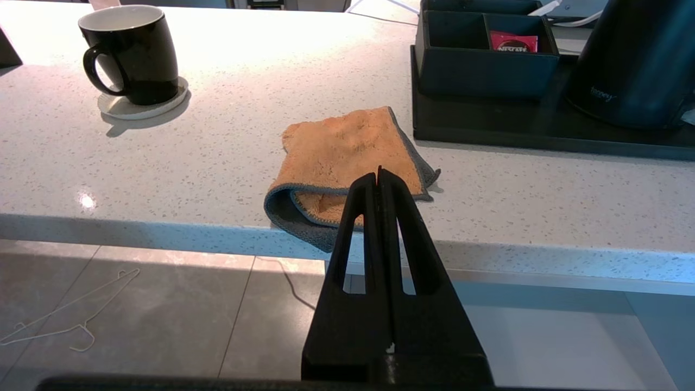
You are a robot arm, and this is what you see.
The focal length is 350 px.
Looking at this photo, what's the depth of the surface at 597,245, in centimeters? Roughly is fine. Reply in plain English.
The depth of the surface at 597,245 is 29 centimeters.
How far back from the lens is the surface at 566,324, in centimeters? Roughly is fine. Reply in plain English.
Along the camera's viewing axis, the surface at 566,324 is 115 centimeters out.
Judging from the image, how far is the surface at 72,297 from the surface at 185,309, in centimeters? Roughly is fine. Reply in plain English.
The straight-line distance between the surface at 72,297 and the surface at 185,309 is 41 centimeters.
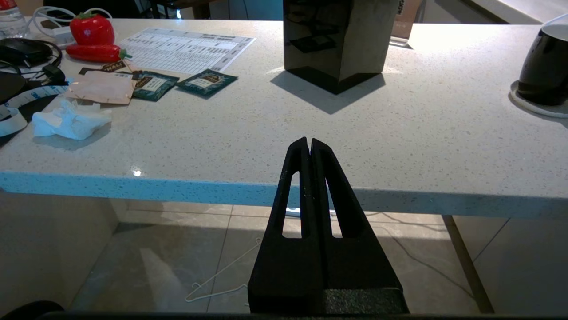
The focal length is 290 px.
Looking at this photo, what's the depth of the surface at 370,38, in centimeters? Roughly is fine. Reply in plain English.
The depth of the surface at 370,38 is 46 centimeters.
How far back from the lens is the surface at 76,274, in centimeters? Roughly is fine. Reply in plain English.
Along the camera's viewing axis, the surface at 76,274 is 120 centimeters out.
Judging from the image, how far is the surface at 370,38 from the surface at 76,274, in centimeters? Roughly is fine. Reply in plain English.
The straight-line distance between the surface at 370,38 and the surface at 76,274 is 141 centimeters.
